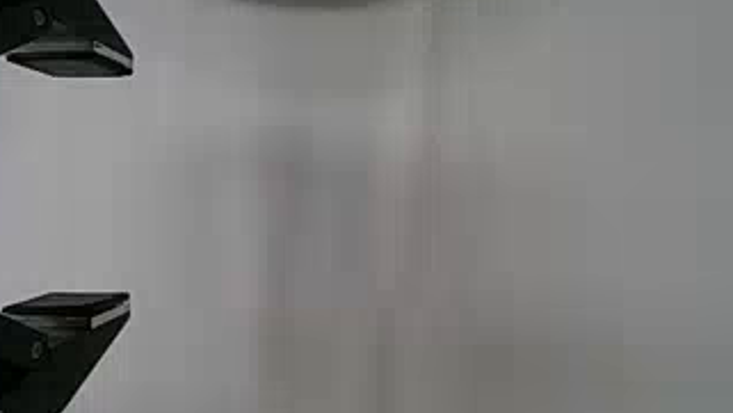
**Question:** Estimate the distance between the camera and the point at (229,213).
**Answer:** Roughly 0.236 m.

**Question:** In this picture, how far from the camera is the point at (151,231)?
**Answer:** Roughly 0.234 m.

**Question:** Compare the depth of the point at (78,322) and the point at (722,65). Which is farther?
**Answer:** The point at (722,65).

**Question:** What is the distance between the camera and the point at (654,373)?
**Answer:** Roughly 0.254 m.

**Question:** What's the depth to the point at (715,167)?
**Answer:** Roughly 0.255 m.

